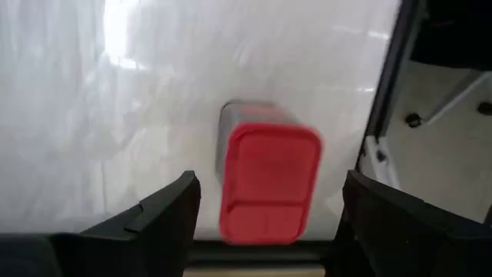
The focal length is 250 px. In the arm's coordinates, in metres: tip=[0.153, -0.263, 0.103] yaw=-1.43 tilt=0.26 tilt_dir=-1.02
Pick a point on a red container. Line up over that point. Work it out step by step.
Red container: at (269, 147)
Where the gripper would land: (261, 171)
Error right in the image: about 0.003 m
Error up in the image: about 0.013 m
Image right, in the arm's axes = (cos(yaw), sin(yaw)) = (cos(-1.43), sin(-1.43)) = (0.140, -0.990)
Image up, in the arm's axes = (-sin(yaw), cos(yaw)) = (0.990, 0.140)
Move = error right * image right + error up * image up = 0.003 * (0.140, -0.990) + 0.013 * (0.990, 0.140) = (0.013, -0.001) m
Goal = tip + move = (0.153, -0.263) + (0.013, -0.001) = (0.166, -0.264) m
Distance to move = sqrt(0.013^2 + (-0.001)^2) = 0.013 m
Lined up before moving (within 0.02 m)? 0.013 < 0.02, so yes
